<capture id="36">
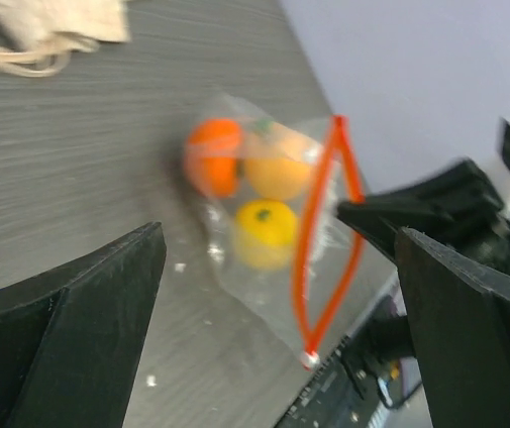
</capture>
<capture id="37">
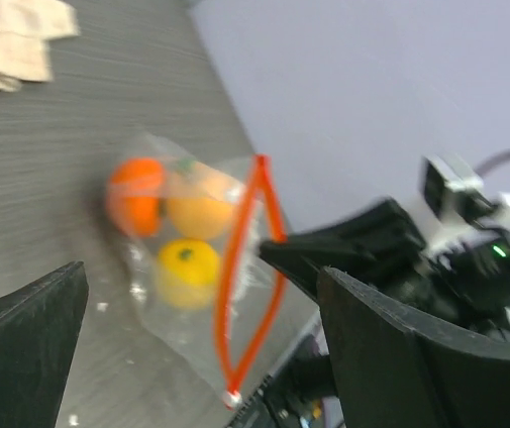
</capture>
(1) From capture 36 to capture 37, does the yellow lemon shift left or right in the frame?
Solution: left
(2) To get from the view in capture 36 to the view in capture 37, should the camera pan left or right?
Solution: right
